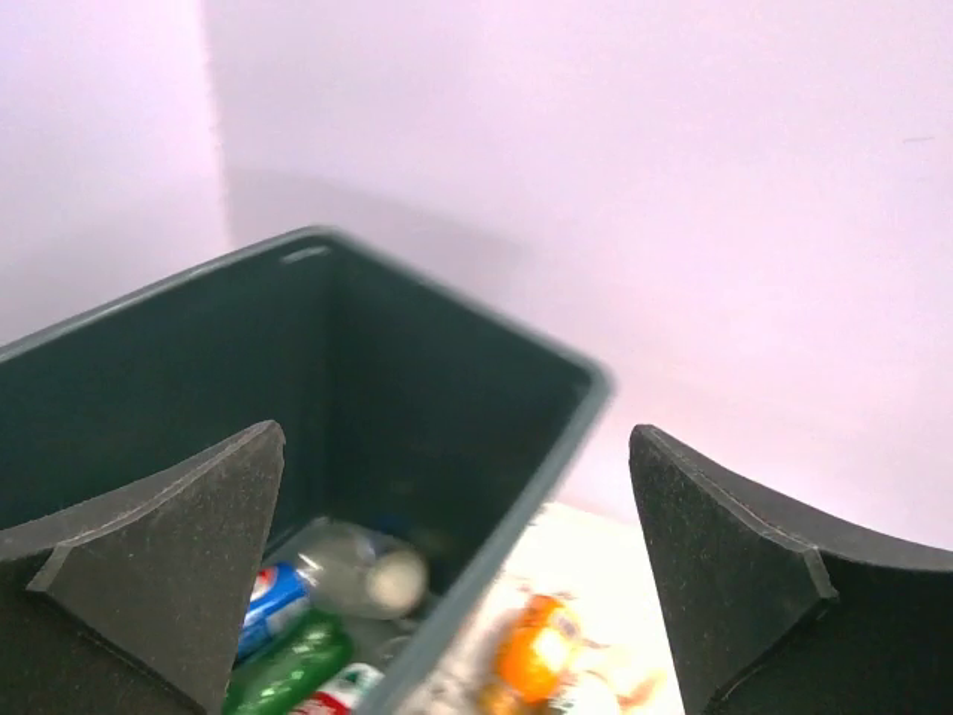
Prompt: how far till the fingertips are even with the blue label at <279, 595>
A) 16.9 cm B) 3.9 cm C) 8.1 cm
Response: C) 8.1 cm

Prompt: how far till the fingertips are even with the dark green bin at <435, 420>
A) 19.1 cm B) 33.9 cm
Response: A) 19.1 cm

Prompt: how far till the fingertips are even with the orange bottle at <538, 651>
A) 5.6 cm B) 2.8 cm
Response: A) 5.6 cm

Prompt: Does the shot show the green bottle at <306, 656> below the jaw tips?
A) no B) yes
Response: B) yes

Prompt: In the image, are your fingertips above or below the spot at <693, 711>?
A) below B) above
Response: B) above

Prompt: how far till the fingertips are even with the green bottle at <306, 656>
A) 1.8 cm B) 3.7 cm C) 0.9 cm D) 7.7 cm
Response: B) 3.7 cm

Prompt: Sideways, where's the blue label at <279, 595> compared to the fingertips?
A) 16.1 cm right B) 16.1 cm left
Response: B) 16.1 cm left

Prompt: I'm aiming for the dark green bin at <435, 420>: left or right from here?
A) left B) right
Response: A) left

